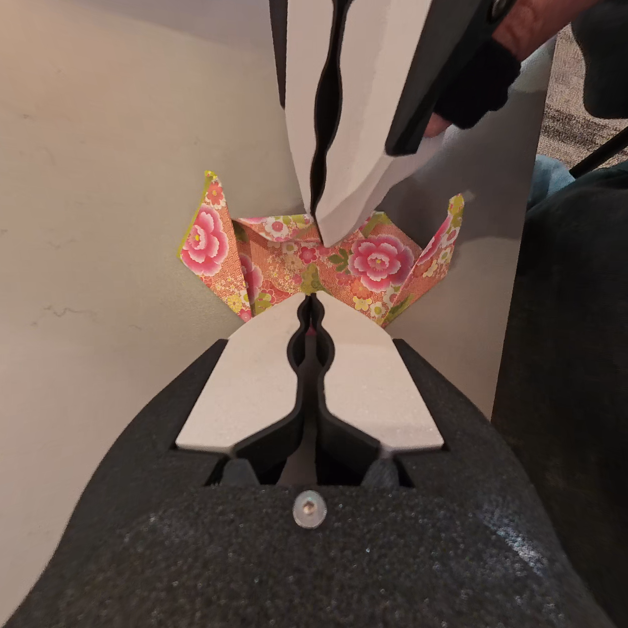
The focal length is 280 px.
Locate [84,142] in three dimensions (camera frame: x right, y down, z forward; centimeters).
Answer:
(-12.7, -9.5, 15.6)

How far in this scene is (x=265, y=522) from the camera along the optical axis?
0.154 ft

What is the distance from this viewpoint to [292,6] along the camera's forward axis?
0.322 ft

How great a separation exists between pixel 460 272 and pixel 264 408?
0.441 ft

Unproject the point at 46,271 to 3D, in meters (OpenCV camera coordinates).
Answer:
(-0.136, -0.021, 0.142)

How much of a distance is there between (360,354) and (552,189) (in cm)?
32.7

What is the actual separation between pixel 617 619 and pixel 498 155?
23.3 centimetres

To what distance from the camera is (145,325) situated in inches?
5.51

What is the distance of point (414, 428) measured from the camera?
0.066m

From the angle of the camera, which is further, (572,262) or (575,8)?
(572,262)

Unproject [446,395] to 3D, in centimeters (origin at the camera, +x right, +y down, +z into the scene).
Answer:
(3.6, 2.2, 7.4)

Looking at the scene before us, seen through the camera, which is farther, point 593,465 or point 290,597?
point 593,465

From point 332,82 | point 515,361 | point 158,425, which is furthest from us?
point 515,361

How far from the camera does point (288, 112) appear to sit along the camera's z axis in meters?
0.117

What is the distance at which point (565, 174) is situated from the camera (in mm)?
291

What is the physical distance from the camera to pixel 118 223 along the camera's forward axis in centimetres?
14.9

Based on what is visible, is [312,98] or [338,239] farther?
[338,239]

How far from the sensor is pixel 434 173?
0.165m

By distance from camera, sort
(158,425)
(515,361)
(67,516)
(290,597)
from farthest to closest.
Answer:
(515,361) > (67,516) > (158,425) > (290,597)

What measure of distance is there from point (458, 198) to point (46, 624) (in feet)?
0.541

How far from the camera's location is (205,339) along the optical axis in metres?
0.141

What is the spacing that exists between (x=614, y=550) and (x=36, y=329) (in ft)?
0.931

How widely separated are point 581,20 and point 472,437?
20.9 cm
